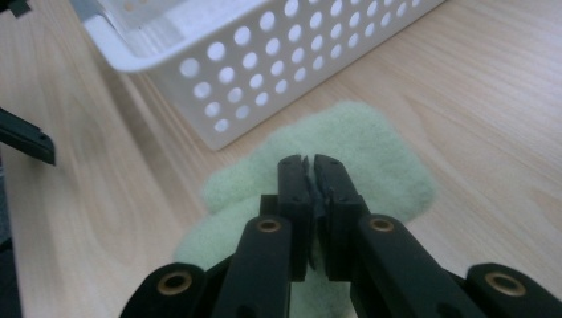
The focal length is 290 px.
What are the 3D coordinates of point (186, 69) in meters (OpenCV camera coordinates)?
(-0.043, -0.041, 0.132)

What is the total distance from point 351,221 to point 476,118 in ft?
0.484

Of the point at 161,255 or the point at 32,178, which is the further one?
the point at 32,178

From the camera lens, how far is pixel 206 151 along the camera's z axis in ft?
0.644

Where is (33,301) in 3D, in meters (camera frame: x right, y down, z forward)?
(-0.141, 0.082, 0.164)

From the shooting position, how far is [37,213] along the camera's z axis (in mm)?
196

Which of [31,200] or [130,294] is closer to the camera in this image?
[130,294]

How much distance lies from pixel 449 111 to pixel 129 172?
0.214 m

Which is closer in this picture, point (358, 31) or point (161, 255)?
point (161, 255)

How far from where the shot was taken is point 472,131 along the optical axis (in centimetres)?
16.8

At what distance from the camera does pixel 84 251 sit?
17.5 centimetres

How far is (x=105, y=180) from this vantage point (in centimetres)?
20.0

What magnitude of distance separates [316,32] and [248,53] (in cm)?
4.5

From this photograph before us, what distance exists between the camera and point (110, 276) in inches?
6.44

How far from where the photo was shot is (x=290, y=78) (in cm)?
18.1

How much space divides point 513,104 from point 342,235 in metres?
0.168

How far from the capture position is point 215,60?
0.138 metres

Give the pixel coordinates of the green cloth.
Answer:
[358, 142]
